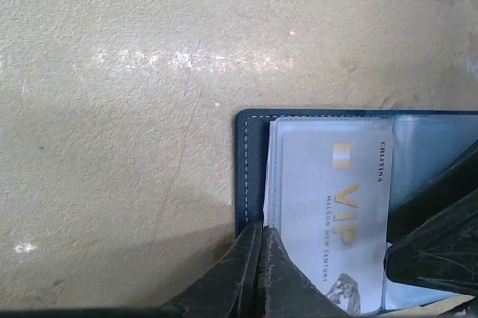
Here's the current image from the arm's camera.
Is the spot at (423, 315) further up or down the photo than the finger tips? down
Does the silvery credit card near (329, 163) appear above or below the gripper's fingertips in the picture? above
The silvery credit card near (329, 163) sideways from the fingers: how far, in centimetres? right 3 centimeters
